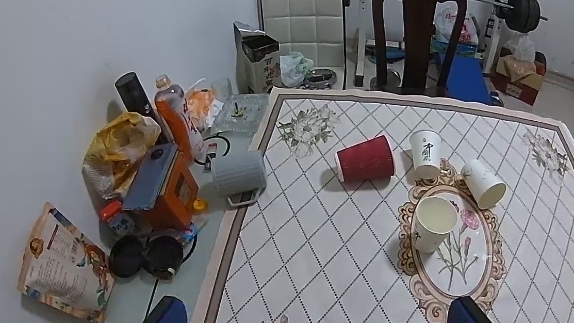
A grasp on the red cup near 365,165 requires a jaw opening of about 10.7cm.
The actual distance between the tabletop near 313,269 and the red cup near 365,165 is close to 21.9cm.
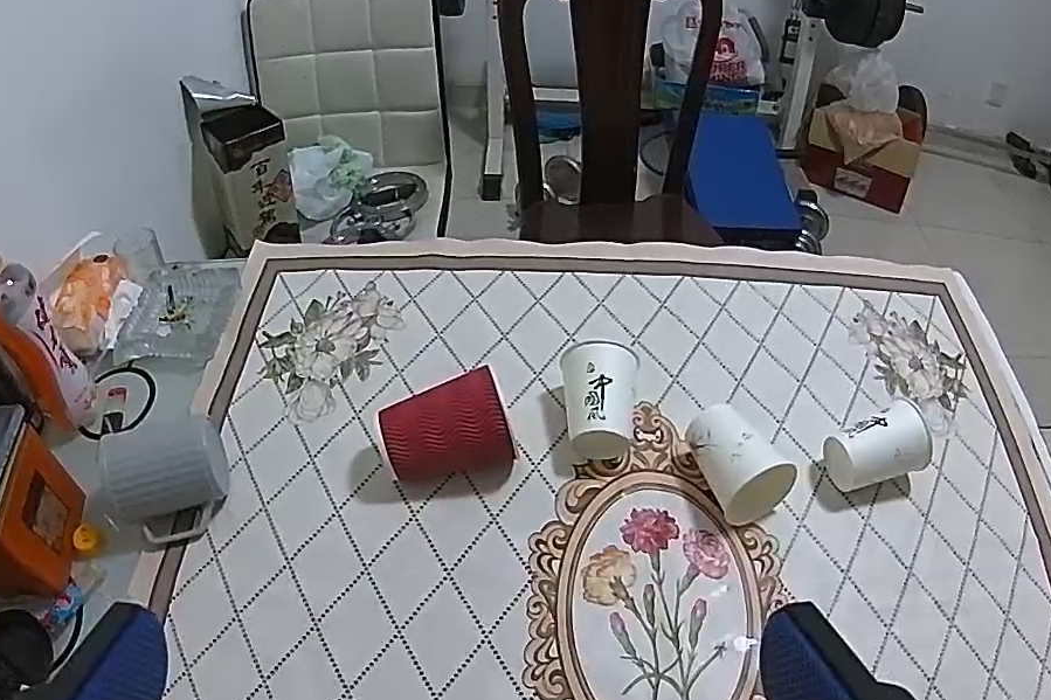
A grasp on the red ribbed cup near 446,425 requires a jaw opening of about 7.3cm.
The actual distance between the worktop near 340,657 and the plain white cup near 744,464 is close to 35.3cm.
